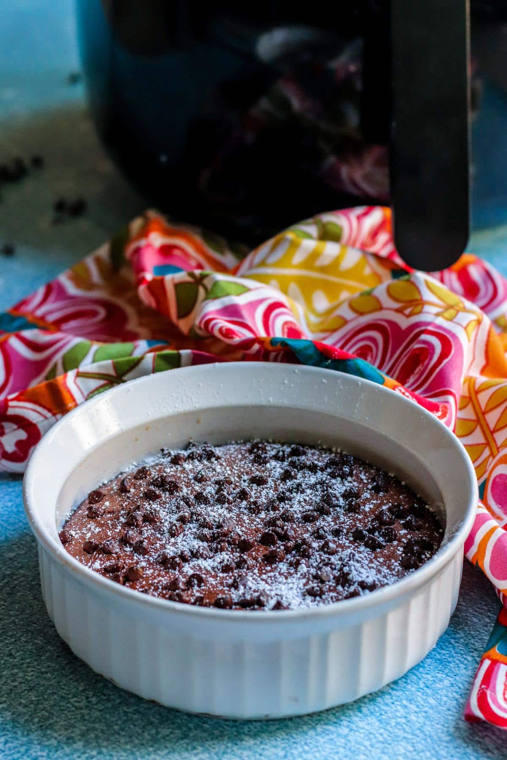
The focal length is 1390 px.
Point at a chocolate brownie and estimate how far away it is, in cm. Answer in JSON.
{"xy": [254, 528], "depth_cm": 57.7}
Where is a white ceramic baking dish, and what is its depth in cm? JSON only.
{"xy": [249, 639], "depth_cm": 48.1}
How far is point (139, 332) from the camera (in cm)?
75.4
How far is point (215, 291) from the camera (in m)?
0.695
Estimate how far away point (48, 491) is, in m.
0.556
